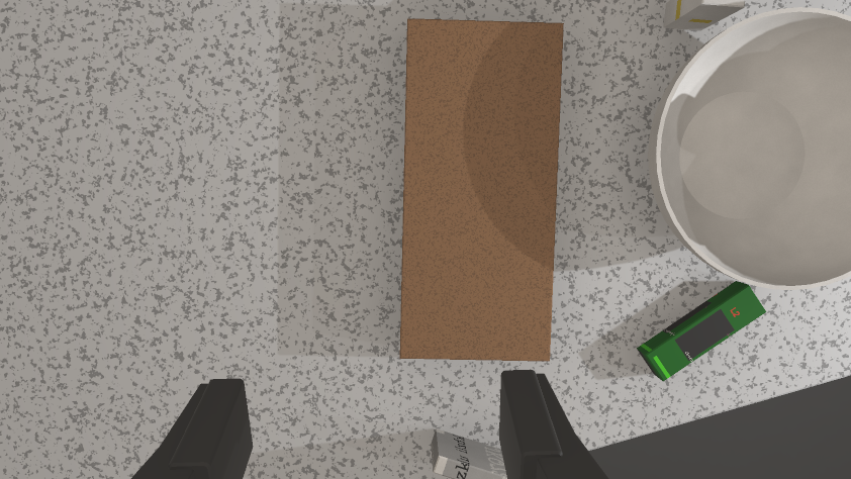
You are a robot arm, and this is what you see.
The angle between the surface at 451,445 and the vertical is 0°.
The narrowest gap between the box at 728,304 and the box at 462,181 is 7 cm.
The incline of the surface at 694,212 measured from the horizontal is 39°.
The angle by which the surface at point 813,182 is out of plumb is 52°.
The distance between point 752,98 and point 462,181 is 21 cm.
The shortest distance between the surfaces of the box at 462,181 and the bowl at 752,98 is 5 cm.
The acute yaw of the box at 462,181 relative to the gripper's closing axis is 87°.
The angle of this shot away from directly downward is 5°.
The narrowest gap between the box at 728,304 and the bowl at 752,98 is 2 cm.
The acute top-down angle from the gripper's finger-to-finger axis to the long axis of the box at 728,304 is 33°.
